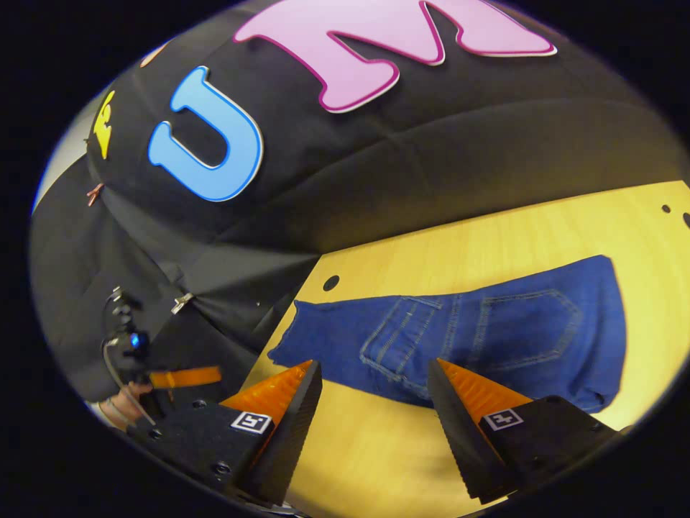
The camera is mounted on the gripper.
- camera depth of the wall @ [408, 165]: 12.8 inches
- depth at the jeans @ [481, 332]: 8.8 inches
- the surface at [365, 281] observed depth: 19.4 inches
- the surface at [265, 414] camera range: 3.0 inches
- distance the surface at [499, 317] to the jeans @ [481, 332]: 1.2 inches
